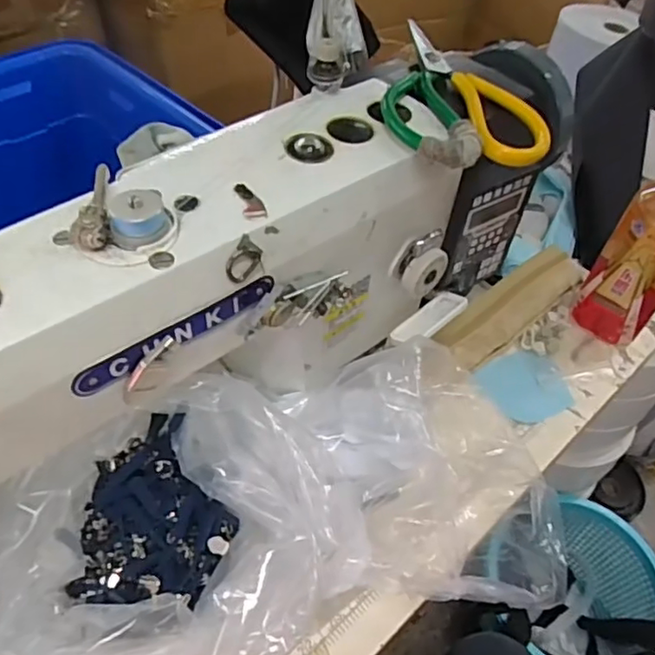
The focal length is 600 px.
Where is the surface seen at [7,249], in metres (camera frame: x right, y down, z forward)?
(-0.156, -0.038, 0.291)

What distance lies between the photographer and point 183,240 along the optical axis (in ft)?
1.001

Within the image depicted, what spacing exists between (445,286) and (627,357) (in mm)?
198

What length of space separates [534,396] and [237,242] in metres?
0.320

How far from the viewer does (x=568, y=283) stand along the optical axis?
0.565 metres

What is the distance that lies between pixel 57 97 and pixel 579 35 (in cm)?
91.5

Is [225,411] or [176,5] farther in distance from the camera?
[176,5]

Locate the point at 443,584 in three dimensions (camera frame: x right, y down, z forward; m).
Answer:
(0.067, 0.150, 0.347)

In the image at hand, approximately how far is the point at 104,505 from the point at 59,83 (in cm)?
100.2

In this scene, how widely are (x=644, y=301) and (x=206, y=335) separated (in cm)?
38.3

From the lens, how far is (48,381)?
27.3 centimetres

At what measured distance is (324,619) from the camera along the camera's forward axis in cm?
38.3

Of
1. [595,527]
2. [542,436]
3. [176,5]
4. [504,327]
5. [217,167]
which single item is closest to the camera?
[217,167]

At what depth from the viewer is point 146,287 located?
0.288 metres

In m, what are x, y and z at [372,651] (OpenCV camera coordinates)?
(0.029, 0.210, 0.386)

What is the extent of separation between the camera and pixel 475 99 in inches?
15.80

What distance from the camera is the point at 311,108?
15.51 inches

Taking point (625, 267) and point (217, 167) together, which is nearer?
point (217, 167)

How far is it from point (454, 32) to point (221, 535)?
1.386 meters

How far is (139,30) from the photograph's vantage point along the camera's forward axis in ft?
4.733

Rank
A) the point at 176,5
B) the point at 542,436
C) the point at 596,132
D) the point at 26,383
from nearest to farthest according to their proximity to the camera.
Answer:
the point at 26,383, the point at 542,436, the point at 596,132, the point at 176,5

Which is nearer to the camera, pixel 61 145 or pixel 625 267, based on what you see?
pixel 625 267

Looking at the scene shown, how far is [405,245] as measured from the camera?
1.379 feet
